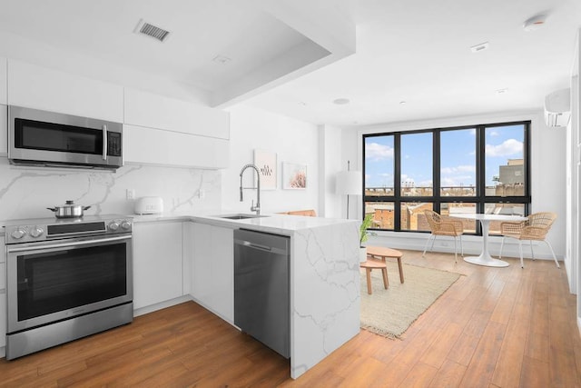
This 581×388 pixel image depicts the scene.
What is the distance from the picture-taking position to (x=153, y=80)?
322cm

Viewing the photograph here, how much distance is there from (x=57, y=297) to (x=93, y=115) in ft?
4.97

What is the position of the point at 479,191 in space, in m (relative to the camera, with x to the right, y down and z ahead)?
(3.42, -0.05, 5.31)

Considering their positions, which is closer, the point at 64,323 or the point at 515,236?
the point at 64,323

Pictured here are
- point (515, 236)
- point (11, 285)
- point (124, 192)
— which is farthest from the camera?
point (515, 236)

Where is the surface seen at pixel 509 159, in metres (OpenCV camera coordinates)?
(3.81, -0.60, 5.11)

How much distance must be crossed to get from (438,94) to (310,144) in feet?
7.79

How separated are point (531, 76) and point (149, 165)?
4490mm

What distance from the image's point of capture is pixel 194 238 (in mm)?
2852

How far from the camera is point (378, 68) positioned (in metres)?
3.19

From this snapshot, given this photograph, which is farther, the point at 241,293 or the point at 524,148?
the point at 524,148

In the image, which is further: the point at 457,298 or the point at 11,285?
the point at 457,298

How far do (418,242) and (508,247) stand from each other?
141 cm

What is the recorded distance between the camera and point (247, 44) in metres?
2.62

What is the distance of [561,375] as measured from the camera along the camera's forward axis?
1777mm

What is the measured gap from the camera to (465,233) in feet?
17.9

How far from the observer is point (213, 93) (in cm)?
370

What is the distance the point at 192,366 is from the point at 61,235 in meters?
1.34

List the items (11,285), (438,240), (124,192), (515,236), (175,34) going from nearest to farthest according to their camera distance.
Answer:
(11,285) < (175,34) < (124,192) < (515,236) < (438,240)

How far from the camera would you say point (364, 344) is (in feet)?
7.04

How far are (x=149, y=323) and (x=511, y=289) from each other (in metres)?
3.82

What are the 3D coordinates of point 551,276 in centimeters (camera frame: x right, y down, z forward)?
(338, 107, 381)

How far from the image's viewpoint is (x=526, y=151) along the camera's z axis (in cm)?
500
